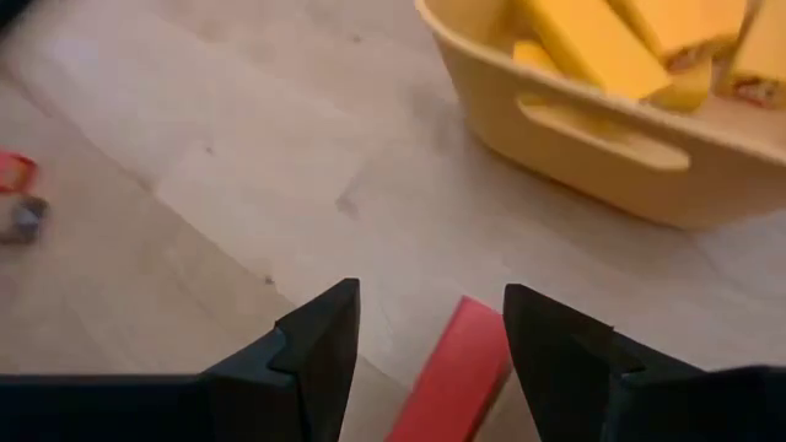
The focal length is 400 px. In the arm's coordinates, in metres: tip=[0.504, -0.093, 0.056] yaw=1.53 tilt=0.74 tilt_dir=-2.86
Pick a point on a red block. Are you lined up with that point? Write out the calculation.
Red block: pixel (457, 366)
Going straight down, the gripper lands at: (455, 309)
Gap right in the image ≈ 0.000 m
Gap up in the image ≈ -0.020 m
Image right, in the arm's axes = (cos(yaw), sin(yaw)) = (cos(1.53), sin(1.53)) = (0.041, 0.999)
Image up, in the arm's axes = (-sin(yaw), cos(yaw)) = (-0.999, 0.041)
Move = gap right * image right + gap up * image up = 0.000 * (0.041, 0.999) + (-0.020) * (-0.999, 0.041) = (0.020, -0.001) m
New position = tip + move = (0.504, -0.093) + (0.020, -0.001) = (0.524, -0.094) m
Distance to move = sqrt(0.020^2 + (-0.001)^2) = 0.02002 m
Lined up (within 0.02 m)? 0.02002 >= 0.02, so no
